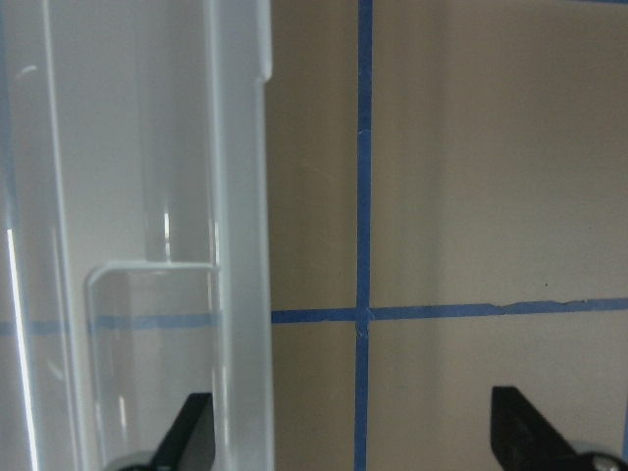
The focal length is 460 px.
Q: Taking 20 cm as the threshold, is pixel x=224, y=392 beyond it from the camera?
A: yes
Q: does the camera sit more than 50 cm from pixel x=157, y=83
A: no
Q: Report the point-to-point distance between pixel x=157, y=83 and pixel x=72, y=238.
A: About 12.1 cm.
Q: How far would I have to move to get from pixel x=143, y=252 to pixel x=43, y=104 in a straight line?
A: Best guess: 11.6 cm.
